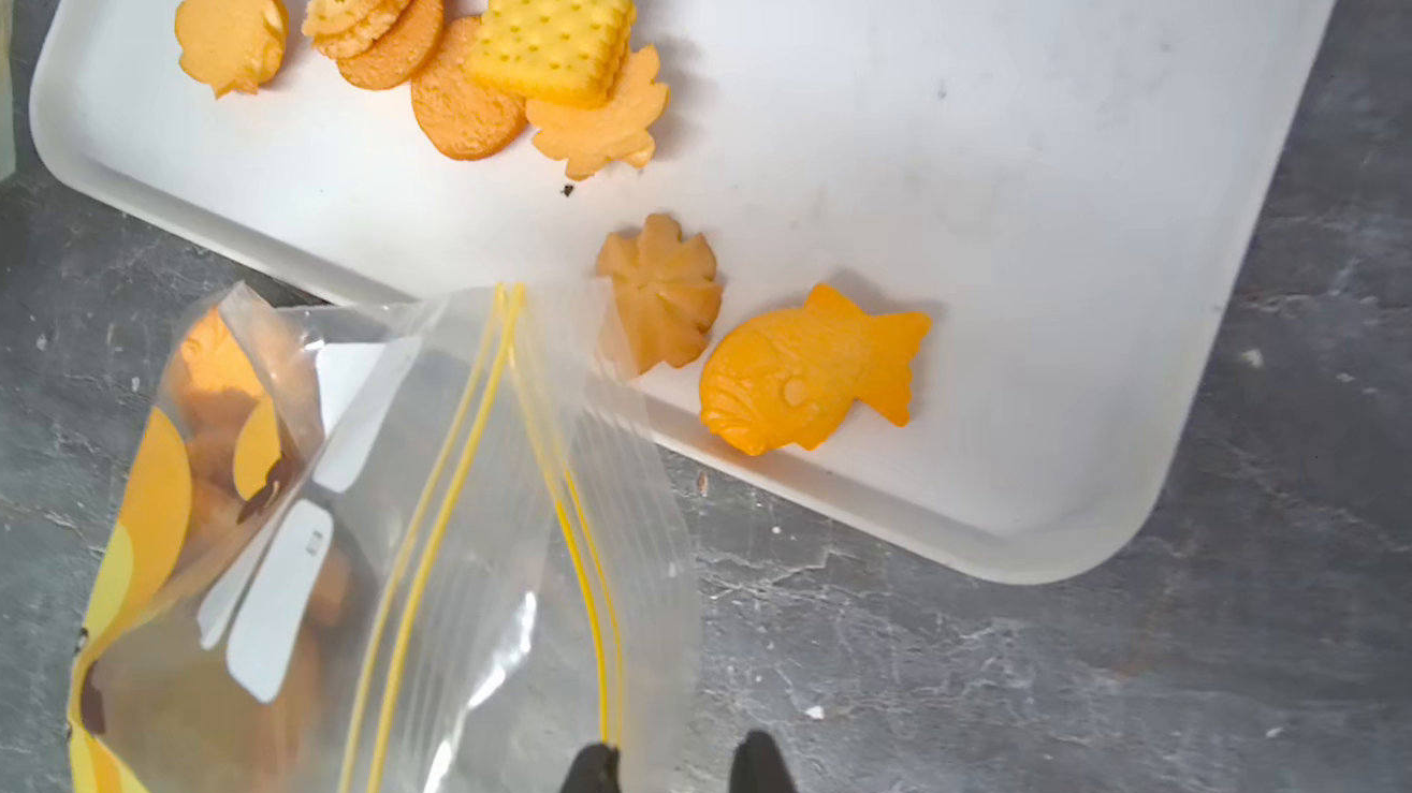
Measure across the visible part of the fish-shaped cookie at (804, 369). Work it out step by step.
Physical size: about 6.1 cm
Endpoints: (700, 396), (922, 339)
Size in the image = sqrt((922 - 700)^2 + (396 - 339)^2) = 229 px
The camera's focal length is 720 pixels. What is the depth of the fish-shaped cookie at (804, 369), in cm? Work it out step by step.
Depth = focal length * physical size / size in the image = 720 * 6.1 / 229 = 19.2 cm
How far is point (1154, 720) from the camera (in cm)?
18.5
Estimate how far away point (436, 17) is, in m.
0.228
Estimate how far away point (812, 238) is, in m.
0.210
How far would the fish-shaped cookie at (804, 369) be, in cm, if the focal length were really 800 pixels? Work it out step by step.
Depth = focal length * physical size / size in the image = 800 * 6.1 / 229 = 21.3 cm
